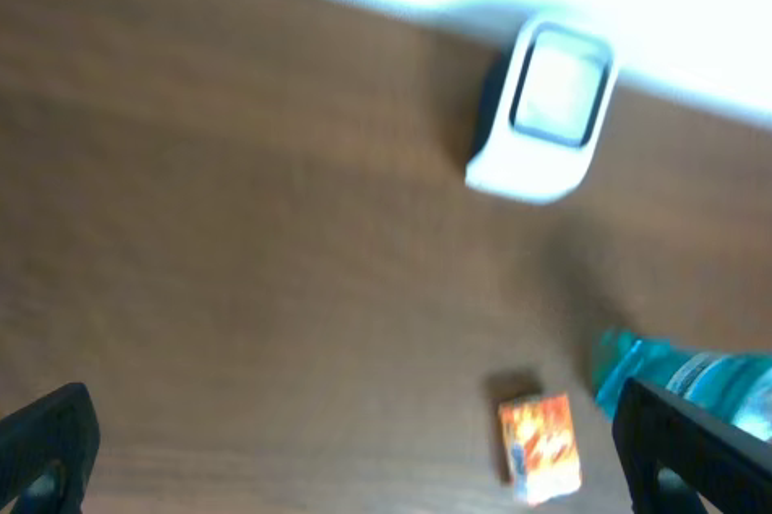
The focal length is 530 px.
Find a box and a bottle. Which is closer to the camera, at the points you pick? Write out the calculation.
Box: pixel (542, 445), depth ≈ 41.5 cm
Bottle: pixel (716, 385), depth ≈ 36.1 cm
Depths: 36.1 < 41.5
Closer: bottle
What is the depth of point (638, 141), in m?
0.53
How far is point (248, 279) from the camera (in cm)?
42.0
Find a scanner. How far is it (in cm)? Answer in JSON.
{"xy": [547, 109], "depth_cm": 42.1}
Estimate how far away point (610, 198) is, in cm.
50.7
